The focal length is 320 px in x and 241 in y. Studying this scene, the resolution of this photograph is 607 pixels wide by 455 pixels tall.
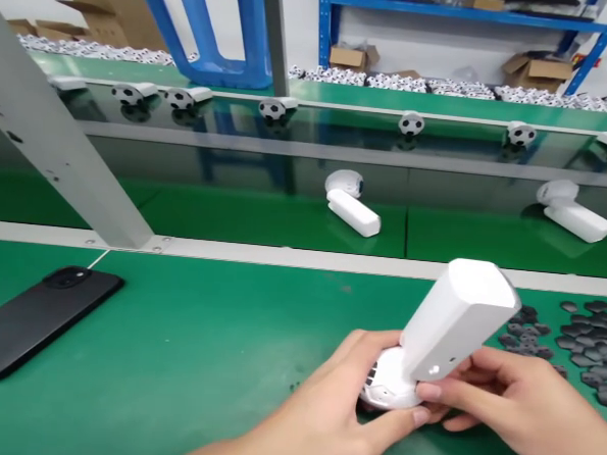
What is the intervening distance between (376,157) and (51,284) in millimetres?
732

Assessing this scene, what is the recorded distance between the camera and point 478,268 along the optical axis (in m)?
0.153

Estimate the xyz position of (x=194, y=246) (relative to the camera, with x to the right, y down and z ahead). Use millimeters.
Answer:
(-132, 35, 428)

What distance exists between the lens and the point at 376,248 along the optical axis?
44.6 cm

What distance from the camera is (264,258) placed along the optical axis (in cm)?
39.0

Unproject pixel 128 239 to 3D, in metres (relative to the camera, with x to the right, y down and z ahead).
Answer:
(-0.202, 0.023, 0.420)

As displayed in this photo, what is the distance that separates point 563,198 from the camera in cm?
46.9

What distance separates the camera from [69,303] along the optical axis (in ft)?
1.163

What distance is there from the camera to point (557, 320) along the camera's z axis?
1.001 ft

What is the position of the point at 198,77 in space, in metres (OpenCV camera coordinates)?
(-0.294, -0.580, 1.109)

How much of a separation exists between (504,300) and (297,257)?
10.85 inches

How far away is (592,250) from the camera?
44.5cm

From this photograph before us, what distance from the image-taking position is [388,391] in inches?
7.68

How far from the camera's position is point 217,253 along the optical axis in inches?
16.07
